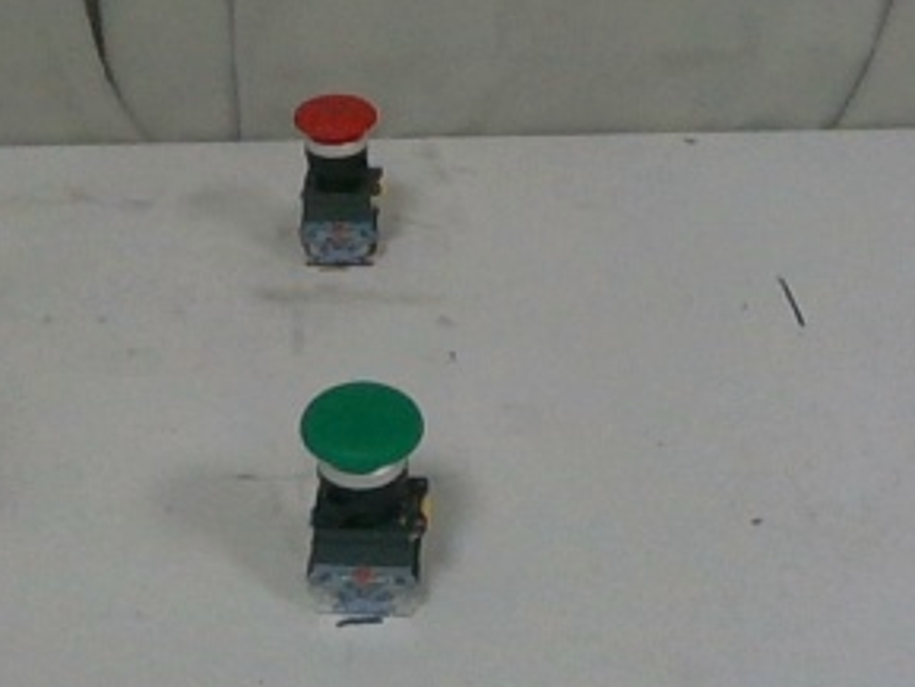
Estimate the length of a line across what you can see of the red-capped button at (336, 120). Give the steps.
Actual size ≈ 3.6 cm
Opposite edges: (296, 120), (375, 120)
Size in pixels = 375 − 296 = 79 px
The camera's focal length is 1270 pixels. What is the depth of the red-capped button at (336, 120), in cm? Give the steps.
Distance from the camera = focal length × actual size / size in pixels = 1270 × 3.6 / 79 = 57.9 cm
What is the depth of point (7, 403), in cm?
53.1
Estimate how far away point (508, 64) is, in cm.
68.4
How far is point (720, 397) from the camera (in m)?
0.518
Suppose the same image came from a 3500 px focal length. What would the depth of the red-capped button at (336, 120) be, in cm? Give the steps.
Distance from the camera = focal length × actual size / size in pixels = 3500 × 3.6 / 79 = 159.5 cm
